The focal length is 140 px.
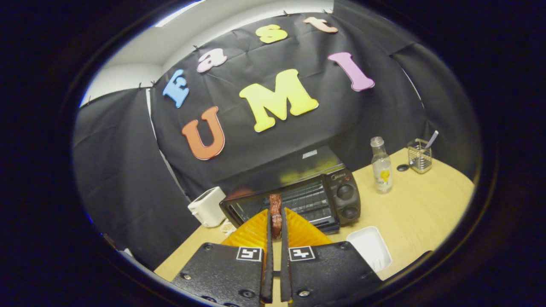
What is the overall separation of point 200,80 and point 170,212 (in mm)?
984

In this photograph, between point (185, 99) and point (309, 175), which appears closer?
point (309, 175)

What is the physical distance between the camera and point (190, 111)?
71.0cm

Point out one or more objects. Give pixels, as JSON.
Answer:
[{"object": "black countertop electric oven", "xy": [298, 194]}]

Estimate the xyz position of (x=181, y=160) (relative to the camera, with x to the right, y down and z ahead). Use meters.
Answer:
(-0.597, 0.031, 0.744)

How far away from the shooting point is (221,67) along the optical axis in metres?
0.641

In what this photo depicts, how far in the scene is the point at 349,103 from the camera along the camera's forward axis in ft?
1.870

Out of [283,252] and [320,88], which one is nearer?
[283,252]

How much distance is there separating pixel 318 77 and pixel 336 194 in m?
0.645

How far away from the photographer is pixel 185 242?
1.500 feet

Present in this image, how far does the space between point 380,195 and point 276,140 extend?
0.548 m

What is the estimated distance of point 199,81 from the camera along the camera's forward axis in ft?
2.178

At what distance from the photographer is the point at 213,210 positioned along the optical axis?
575mm

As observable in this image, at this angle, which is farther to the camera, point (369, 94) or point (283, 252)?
point (369, 94)

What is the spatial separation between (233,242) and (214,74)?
0.945m

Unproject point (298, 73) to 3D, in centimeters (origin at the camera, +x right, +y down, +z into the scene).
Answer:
(13.1, -49.6, 59.5)

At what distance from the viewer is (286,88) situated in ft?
2.061

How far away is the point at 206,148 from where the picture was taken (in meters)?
0.737
